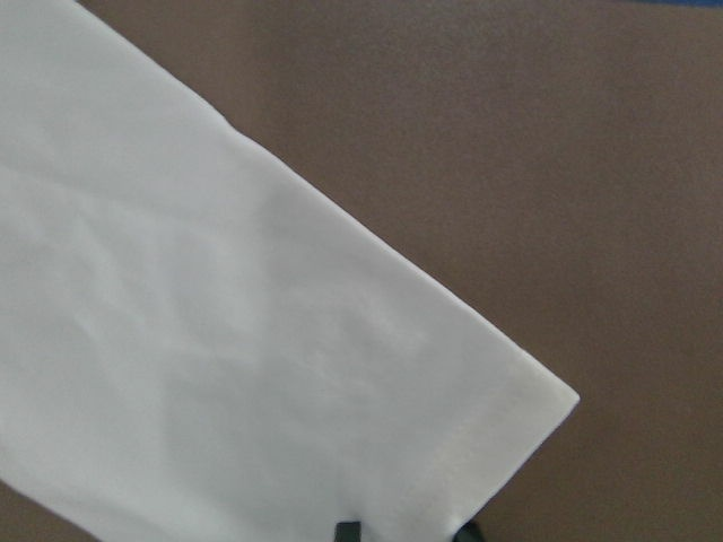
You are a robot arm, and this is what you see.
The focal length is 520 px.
1. What's the z-distance of the surface at x=402, y=237 from the camera in centimetres? Round it. Reply in plain English.
That's 15 centimeters.
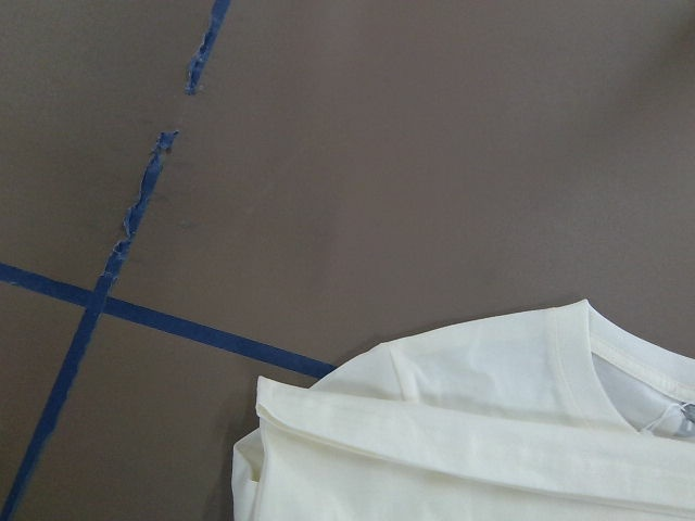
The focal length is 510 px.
2. What's the z-distance of the surface at x=652, y=193 from the camera in centimetres? Round it. Reply in plain English.
That's 35 centimeters.
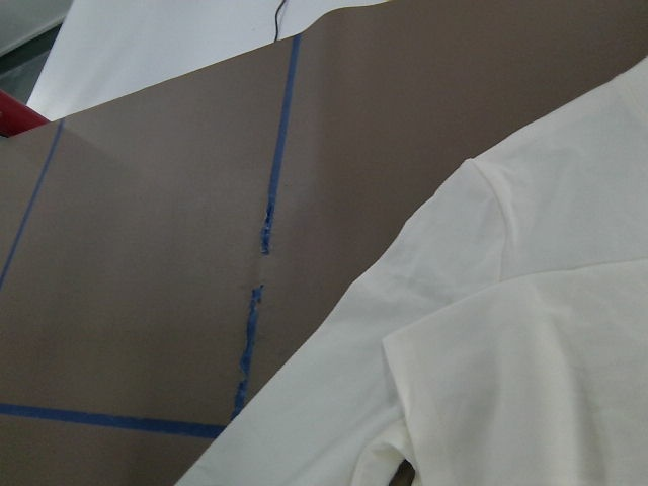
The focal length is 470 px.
3. What's the z-distance of the surface at x=585, y=442 from the camera in centimetres? Round it. Reply in plain English.
That's 25 centimeters.
